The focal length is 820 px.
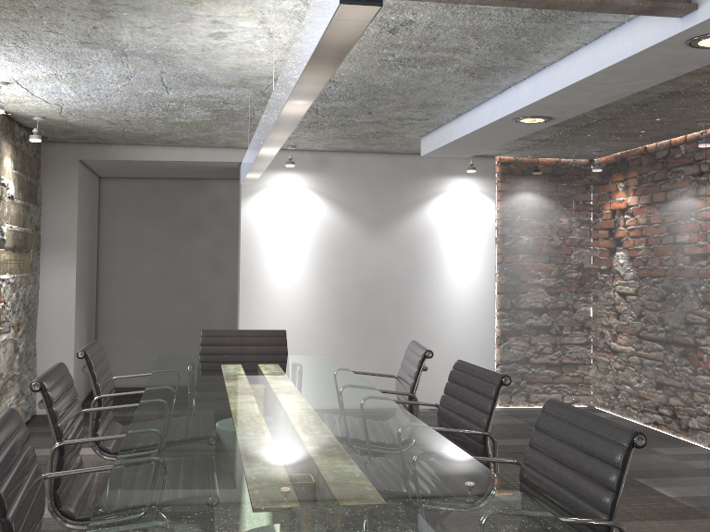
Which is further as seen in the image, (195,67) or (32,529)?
(195,67)

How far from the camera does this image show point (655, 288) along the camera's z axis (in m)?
4.63

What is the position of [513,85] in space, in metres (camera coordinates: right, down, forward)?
(0.83, -0.94, 4.29)

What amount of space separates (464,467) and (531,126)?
307cm

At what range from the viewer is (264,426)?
2500 millimetres

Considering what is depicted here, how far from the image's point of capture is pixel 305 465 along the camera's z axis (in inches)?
80.1

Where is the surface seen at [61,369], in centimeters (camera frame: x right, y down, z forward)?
(-103, 36, 286)

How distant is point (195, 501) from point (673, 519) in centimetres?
307

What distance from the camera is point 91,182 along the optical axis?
720 cm

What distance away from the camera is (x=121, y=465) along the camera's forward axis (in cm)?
199

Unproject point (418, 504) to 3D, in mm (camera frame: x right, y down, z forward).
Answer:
(131, 493, 1727)

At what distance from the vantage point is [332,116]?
5196 millimetres

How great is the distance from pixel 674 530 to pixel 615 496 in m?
2.31

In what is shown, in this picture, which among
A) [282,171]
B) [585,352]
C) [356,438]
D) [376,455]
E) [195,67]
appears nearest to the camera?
[376,455]

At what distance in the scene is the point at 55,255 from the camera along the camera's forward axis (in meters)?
6.40

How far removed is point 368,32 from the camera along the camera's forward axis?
331 centimetres

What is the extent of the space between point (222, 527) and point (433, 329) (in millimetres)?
5509

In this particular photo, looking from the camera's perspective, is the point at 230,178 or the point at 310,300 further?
the point at 230,178

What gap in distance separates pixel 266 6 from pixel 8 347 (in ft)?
11.3

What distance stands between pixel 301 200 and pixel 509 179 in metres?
1.72

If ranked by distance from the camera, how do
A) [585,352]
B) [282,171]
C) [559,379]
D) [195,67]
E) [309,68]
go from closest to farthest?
1. [309,68]
2. [195,67]
3. [585,352]
4. [559,379]
5. [282,171]

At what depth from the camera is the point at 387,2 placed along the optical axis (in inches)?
115
